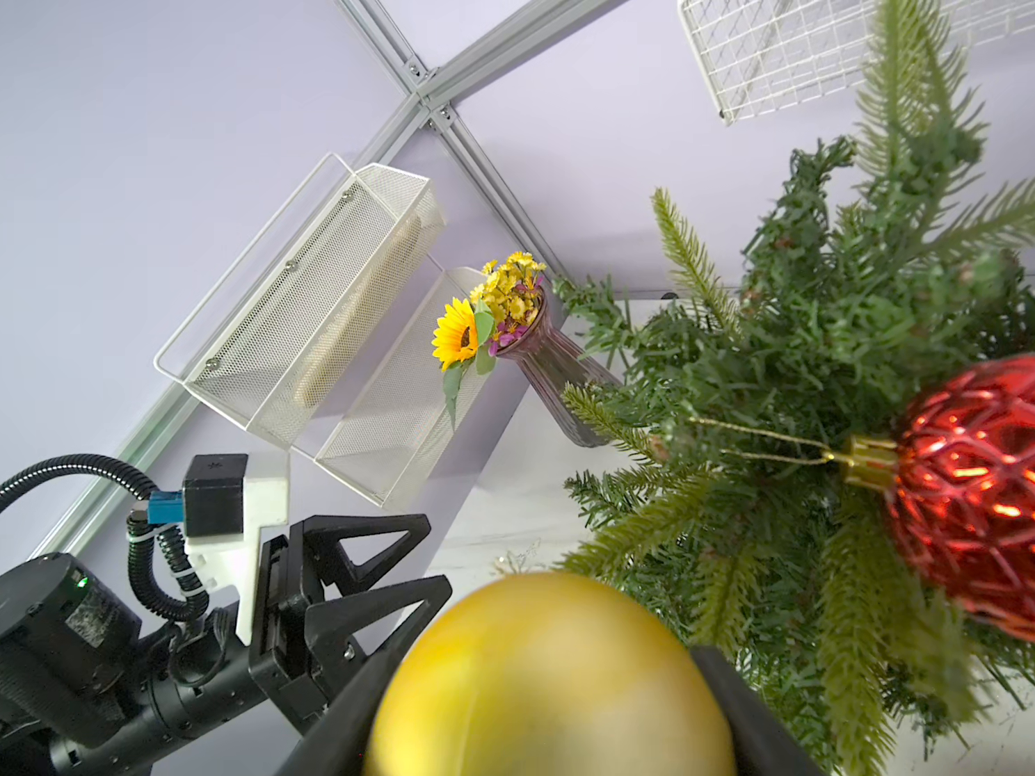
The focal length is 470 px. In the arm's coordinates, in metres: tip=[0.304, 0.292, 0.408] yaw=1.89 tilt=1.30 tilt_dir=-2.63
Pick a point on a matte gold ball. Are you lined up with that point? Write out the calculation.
Matte gold ball: pixel (550, 720)
Spot straight below the gripper: (542, 676)
Offset right in the image ~ 0.018 m
Offset up in the image ~ -0.013 m
Image right, in the arm's axes = (cos(yaw), sin(yaw)) = (cos(1.89), sin(1.89)) = (-0.314, 0.949)
Image up, in the arm's axes = (-sin(yaw), cos(yaw)) = (-0.949, -0.314)
Move = offset right * image right + offset up * image up = 0.018 * (-0.314, 0.949) + (-0.013) * (-0.949, -0.314) = (0.007, 0.021) m
New position = tip + move = (0.304, 0.292) + (0.007, 0.021) = (0.311, 0.313) m
Length of the move = sqrt(0.007**2 + 0.021**2) = 0.022 m
Lined up (within 0.02 m)? 0.022 >= 0.02, so no
